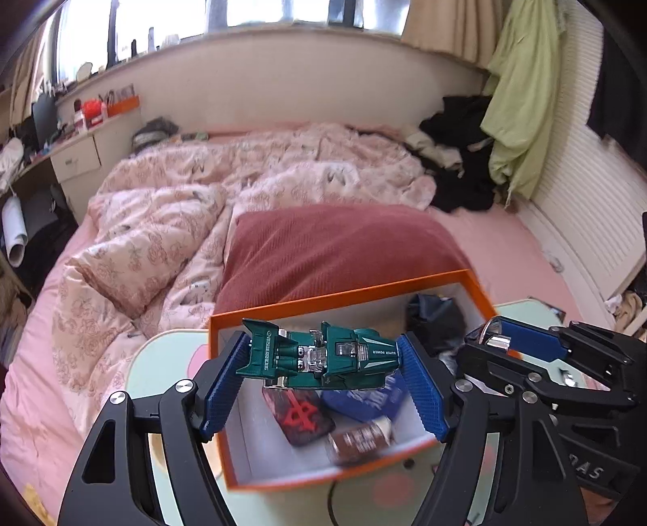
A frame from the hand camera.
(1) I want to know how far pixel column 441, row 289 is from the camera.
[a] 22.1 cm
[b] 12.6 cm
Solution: a
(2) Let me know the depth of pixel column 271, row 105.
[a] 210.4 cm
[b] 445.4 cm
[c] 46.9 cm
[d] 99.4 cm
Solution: d
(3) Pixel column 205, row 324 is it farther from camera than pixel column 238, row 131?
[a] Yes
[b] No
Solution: b
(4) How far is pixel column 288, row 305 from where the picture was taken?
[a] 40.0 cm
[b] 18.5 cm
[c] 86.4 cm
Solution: b
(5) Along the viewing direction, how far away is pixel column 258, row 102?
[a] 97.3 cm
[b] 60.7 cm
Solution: a
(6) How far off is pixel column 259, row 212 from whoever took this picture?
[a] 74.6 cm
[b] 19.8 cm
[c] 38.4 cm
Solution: c
